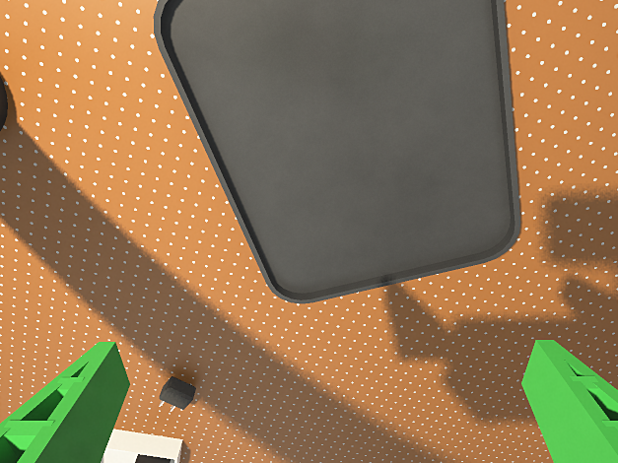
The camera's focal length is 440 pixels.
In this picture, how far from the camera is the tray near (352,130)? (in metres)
0.304
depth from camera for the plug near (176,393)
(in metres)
0.431
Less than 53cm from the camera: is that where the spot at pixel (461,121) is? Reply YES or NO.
YES.
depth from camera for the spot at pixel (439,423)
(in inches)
18.7
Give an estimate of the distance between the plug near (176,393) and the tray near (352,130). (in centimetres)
30.7
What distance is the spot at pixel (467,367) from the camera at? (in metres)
0.429
